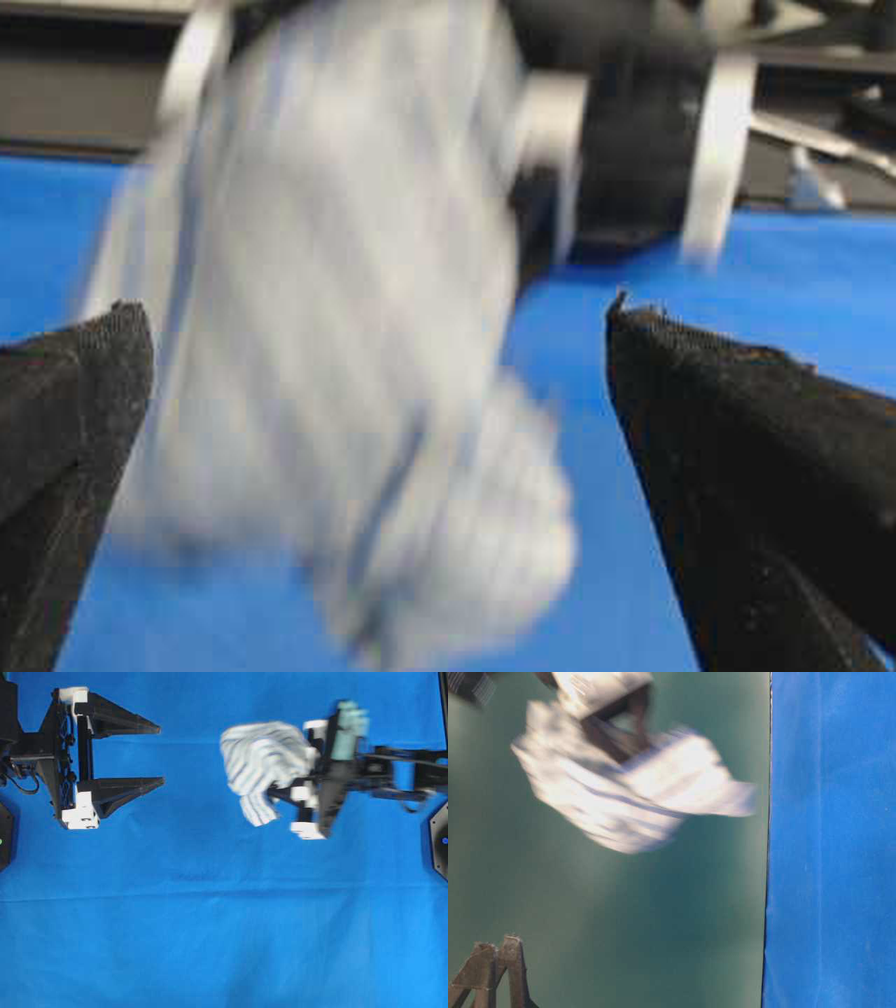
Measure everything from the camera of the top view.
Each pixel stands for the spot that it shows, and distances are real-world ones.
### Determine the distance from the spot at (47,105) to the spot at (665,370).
73.1 cm

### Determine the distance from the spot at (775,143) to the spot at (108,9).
44.6 cm

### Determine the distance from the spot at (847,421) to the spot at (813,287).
58.8 cm

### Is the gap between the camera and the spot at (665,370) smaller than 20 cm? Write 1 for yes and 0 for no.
1

